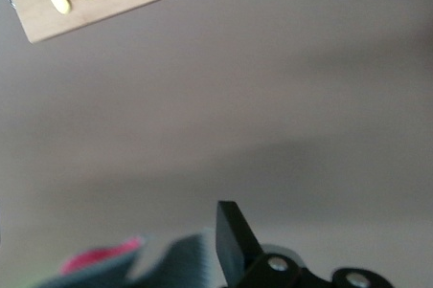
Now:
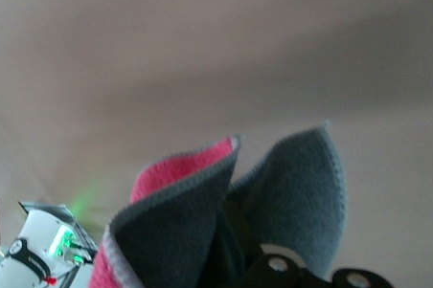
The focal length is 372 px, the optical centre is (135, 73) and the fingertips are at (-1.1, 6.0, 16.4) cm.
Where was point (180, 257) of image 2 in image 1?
out of view
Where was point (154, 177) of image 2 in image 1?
[73, 263]
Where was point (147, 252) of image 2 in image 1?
out of view
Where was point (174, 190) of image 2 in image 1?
[85, 274]
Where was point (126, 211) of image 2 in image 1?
[45, 286]
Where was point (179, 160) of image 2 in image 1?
[96, 251]
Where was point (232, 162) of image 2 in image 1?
[134, 256]
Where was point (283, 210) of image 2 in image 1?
out of view
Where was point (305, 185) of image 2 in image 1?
[181, 277]
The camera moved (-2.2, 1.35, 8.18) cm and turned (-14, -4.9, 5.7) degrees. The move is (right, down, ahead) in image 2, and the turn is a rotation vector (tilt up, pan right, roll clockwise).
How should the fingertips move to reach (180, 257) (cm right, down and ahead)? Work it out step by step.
Match in image 1: out of view, so can't triangulate
Depth by eye ≈ 15.6 cm
Right of the camera = (x − centre x) × depth ÷ focal length = (180 − 135) × 15.6 ÷ 372 = 1.9 cm
Down from the camera = (y − centre y) × depth ÷ focal length = (257 − 73) × 15.6 ÷ 372 = 7.7 cm
From the fingertips = (right, down, depth) − fingertips = (1.9, 7.7, 15.6) − (-1.1, 6.0, 16.4) = (3.0, 1.7, -0.8) cm
If I closed now, would that point be between the fingertips? maybe
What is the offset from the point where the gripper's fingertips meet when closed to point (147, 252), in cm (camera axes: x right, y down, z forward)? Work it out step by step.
Match in image 1: out of view, so can't triangulate
Depth by eye ≈ 15.3 cm
Right of the camera = (x − centre x) × depth ÷ focal length = (147 − 135) × 15.3 ÷ 372 = 0.5 cm
Down from the camera = (y − centre y) × depth ÷ focal length = (252 − 73) × 15.3 ÷ 372 = 7.4 cm
From the fingertips = (right, down, depth) − fingertips = (0.5, 7.4, 15.3) − (-1.1, 6.0, 16.4) = (1.6, 1.4, -1.1) cm
If I closed now, would that point be between the fingertips? maybe
